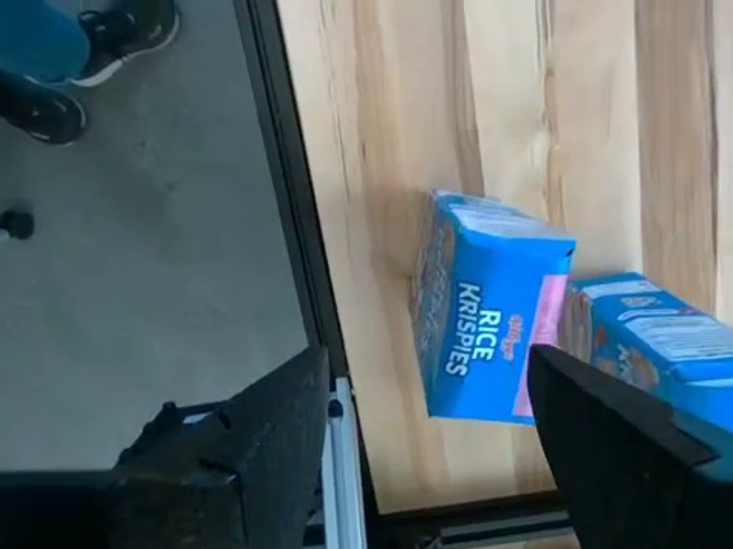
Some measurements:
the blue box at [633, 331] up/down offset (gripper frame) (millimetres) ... down: 41
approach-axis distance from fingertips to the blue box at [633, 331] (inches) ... 3.9
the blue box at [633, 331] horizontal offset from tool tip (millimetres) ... right: 96
